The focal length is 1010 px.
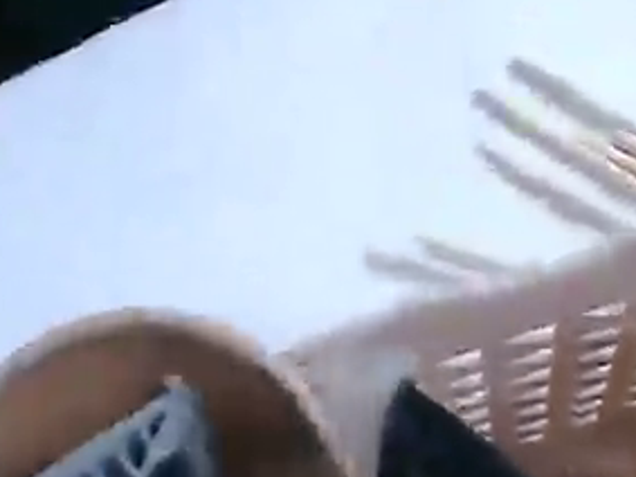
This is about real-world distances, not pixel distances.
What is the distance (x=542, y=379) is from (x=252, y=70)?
0.20m

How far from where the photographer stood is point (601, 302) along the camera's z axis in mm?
209

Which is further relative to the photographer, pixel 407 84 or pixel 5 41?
pixel 5 41

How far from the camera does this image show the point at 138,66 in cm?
41.1

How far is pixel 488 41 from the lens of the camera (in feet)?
1.26

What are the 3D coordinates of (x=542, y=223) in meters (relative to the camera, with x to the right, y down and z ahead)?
(0.077, -0.005, 0.353)

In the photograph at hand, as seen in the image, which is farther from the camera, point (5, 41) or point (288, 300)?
point (5, 41)

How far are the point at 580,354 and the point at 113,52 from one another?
254 millimetres

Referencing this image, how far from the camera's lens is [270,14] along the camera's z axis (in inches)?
16.00

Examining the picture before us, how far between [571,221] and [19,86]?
23.0cm

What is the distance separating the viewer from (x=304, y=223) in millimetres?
369

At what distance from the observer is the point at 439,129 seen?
0.37m

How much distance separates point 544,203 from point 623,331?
13.2cm

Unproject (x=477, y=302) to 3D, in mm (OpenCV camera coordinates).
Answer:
(30, 12, 193)

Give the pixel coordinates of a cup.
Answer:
(19, 410)

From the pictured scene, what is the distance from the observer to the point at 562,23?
0.38 metres

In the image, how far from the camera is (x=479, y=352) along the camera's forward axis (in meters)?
0.21
